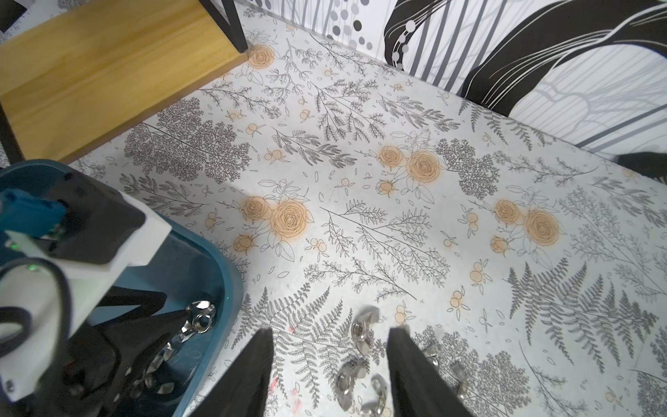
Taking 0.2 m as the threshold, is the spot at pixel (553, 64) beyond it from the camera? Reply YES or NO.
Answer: YES
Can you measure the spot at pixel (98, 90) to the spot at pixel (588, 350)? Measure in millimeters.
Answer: ~611 mm
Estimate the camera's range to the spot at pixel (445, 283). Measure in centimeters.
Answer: Maybe 24.9 cm.
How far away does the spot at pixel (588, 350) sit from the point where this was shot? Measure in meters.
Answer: Close to 0.236 m.
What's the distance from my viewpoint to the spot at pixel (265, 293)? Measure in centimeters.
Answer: The camera is 24.2 cm from the spot at pixel (265, 293).
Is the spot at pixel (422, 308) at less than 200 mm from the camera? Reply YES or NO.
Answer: NO
